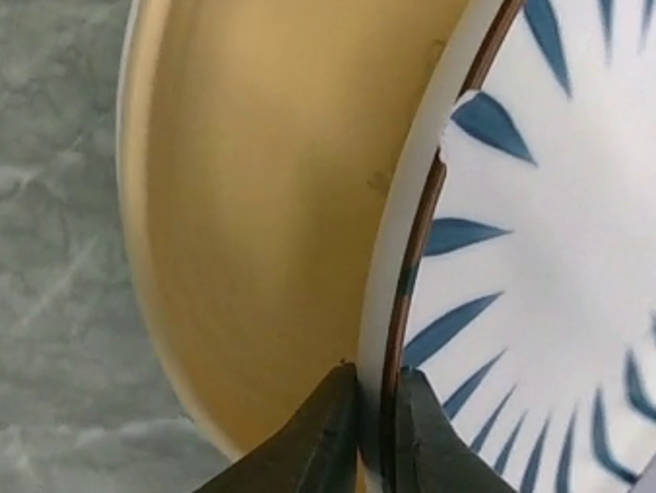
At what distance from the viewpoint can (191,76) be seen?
145mm

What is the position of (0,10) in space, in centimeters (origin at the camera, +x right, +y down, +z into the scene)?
(-6.5, -4.7, 16.2)

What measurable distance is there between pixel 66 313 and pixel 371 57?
0.312 ft

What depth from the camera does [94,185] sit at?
18.4 centimetres

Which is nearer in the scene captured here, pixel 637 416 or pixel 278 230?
pixel 278 230

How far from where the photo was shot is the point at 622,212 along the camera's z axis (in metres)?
0.185

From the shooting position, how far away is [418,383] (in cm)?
12.9

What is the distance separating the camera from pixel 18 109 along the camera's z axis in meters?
0.170

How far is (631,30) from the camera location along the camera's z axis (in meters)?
0.163

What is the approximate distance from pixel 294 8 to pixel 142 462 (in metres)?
0.132

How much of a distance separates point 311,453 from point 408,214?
4.3 cm

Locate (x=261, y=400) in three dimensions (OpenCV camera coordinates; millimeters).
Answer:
(-14, 33, 165)

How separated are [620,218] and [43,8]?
0.457ft

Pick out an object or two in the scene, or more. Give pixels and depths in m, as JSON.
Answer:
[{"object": "tan plate", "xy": [272, 121], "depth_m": 0.159}, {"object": "striped plate", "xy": [643, 198], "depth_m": 0.188}]

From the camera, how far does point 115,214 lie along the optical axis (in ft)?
0.619

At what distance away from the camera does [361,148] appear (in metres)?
0.172

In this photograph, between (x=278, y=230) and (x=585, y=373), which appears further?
(x=585, y=373)

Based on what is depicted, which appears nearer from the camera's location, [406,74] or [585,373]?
[406,74]
